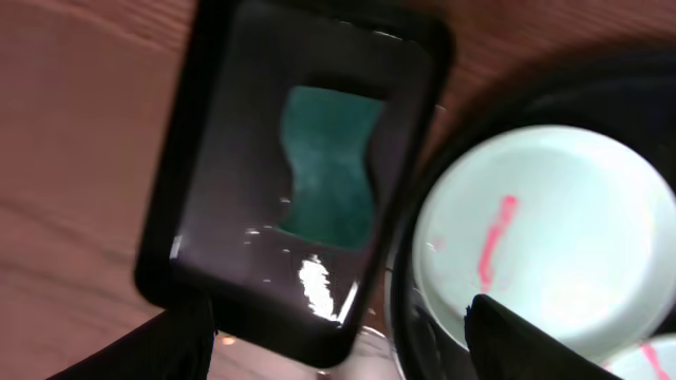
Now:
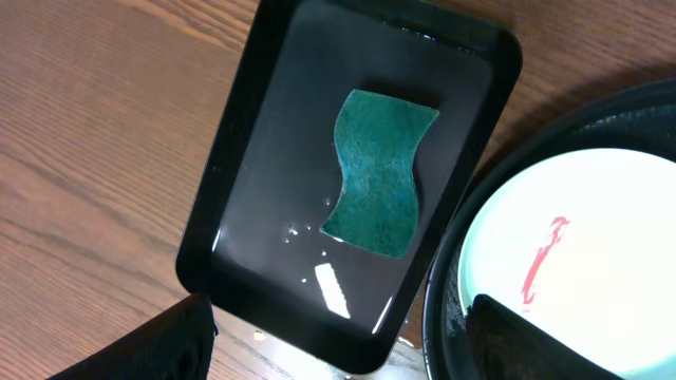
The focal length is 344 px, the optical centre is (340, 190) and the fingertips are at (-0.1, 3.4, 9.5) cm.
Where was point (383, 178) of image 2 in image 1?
[335, 173]
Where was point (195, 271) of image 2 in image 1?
[158, 280]
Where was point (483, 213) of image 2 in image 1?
[434, 202]
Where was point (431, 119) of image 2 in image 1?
[377, 111]
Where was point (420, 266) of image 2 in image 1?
[378, 254]
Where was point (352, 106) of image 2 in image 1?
[297, 102]
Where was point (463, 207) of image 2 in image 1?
[414, 196]
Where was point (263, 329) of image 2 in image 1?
[231, 334]
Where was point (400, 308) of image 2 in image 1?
[361, 298]
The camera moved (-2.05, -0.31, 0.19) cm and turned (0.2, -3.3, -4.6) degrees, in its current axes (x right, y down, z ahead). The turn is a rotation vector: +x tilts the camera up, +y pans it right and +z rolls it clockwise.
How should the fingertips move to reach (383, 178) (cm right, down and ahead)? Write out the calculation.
Match in image 1: (335, 173)
Lens distortion: small
With the camera's turn undone = (335, 173) rotated by (-0.2, 3.3, 4.6) degrees = (356, 175)
Disparity in x = 356 - 383 = -27 px
Pixels from centre = 356 - 340 = 16 px
Depth = (focal length · move right - pixels from centre · move ahead) / disparity = (344 · (-2.05) - 16 · 0.19) / (-27) = (-705.2 - 3.04) / (-27) = -708.24 / (-27) = 26.2 cm
Right of the camera = (x - centre x) · depth / focal length = (383 - 340) · 26.2 / 344 = 3.3 cm
Down from the camera = (y - centre y) · depth / focal length = (178 - 190) · 26.2 / 344 = -0.9 cm
Offset = (right, down, depth) - fingertips = (3.3, -0.9, 26.2) - (-0.1, 3.4, 9.5) = (3.4, -4.3, 16.7) cm
Between the fingers? no
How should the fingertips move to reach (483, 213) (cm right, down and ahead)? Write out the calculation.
Match in image 1: (434, 202)
Lens distortion: small
With the camera's turn undone = (434, 202) rotated by (-0.2, 3.3, 4.6) degrees = (454, 212)
Disparity in x = 454 - 483 = -29 px
Pixels from centre = 454 - 340 = 114 px
Depth = (focal length · move right - pixels from centre · move ahead) / disparity = (344 · (-2.05) - 114 · 0.19) / (-29) = (-705.2 - 21.66) / (-29) = -726.86 / (-29) = 25.1 cm
Right of the camera = (x - centre x) · depth / focal length = (483 - 340) · 25.1 / 344 = 10.4 cm
Down from the camera = (y - centre y) · depth / focal length = (213 - 190) · 25.1 / 344 = 1.7 cm
Offset = (right, down, depth) - fingertips = (10.4, 1.7, 25.1) - (-0.1, 3.4, 9.5) = (10.5, -1.7, 15.6) cm
Between the fingers? no
